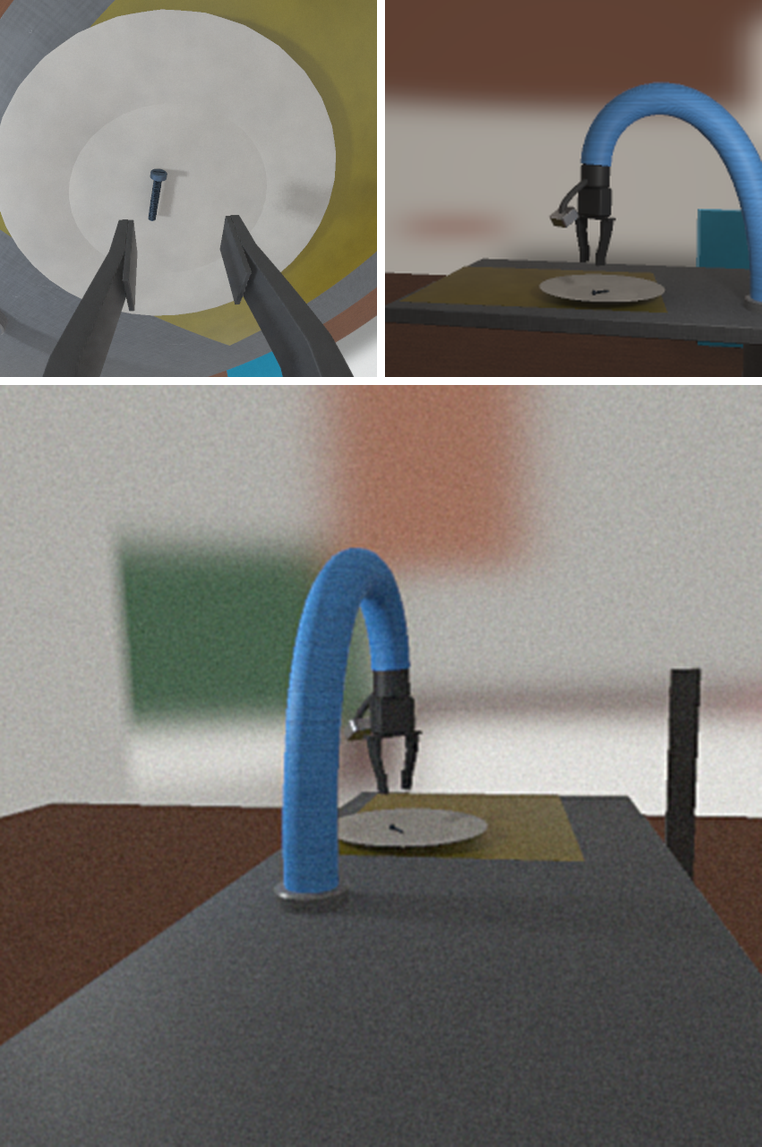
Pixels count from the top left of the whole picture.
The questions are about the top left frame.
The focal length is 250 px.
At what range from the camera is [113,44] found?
118mm

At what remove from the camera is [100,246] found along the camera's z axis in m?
0.202

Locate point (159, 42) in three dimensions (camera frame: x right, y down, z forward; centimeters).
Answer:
(-1.3, -8.0, 12.2)

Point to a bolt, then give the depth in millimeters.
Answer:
(158, 178), 164 millimeters

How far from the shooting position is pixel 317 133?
0.534ft

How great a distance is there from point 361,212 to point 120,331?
1.084 feet

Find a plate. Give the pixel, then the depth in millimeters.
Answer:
[174, 122], 158 millimeters

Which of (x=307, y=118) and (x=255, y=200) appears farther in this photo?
(x=255, y=200)

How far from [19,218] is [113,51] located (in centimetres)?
14.2

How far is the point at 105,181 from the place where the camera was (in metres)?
0.172

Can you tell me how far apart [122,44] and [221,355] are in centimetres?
45.8

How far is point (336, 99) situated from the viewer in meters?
0.167

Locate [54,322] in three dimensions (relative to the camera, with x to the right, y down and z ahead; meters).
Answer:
(-0.174, 0.180, 0.270)

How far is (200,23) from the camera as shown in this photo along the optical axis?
0.117 m

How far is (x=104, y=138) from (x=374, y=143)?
234mm

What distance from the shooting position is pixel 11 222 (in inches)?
6.39

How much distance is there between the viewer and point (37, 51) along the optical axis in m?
0.122
